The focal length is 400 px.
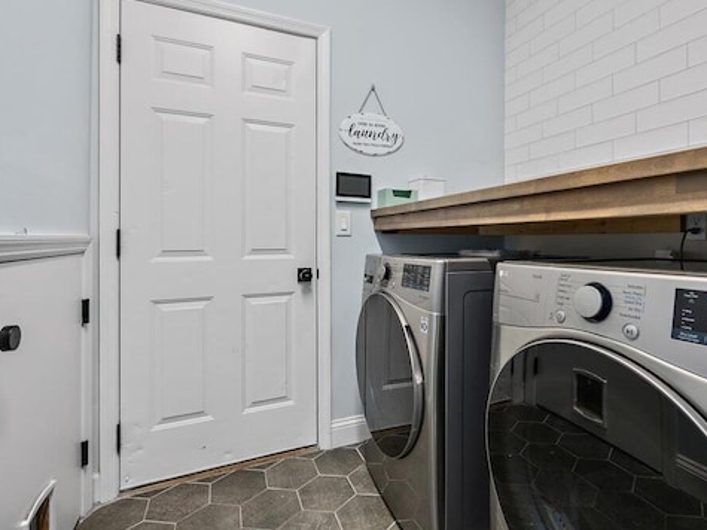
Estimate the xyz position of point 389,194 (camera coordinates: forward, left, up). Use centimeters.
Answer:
(186, -18, 34)

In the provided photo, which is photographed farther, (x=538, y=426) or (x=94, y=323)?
(x=94, y=323)

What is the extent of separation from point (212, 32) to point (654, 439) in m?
1.97

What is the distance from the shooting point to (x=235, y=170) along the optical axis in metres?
1.75

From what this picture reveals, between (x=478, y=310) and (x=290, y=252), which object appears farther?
(x=290, y=252)

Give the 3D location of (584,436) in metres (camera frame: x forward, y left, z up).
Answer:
(0.70, -0.42, -0.31)

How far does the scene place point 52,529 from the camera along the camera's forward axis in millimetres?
1228

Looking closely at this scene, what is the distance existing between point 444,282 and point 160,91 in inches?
53.6

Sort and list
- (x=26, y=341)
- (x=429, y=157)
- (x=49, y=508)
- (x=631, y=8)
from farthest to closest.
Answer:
1. (x=429, y=157)
2. (x=631, y=8)
3. (x=49, y=508)
4. (x=26, y=341)

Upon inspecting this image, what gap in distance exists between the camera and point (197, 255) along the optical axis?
1.72 meters

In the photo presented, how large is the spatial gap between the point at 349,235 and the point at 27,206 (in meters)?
1.14

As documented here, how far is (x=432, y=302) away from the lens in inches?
44.3

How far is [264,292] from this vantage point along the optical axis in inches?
71.1

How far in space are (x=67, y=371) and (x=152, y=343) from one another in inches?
13.9

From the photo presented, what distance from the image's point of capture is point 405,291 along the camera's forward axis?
4.22 feet

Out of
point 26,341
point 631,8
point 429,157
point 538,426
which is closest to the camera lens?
point 538,426

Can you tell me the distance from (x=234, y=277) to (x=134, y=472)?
2.69 feet

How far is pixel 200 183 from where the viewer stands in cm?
171

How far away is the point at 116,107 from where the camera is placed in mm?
1585

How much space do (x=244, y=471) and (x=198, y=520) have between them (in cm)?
31

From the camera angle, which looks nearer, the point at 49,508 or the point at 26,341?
the point at 26,341

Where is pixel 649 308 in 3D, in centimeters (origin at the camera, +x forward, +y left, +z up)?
(58, -47, -7)

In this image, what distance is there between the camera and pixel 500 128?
7.27ft
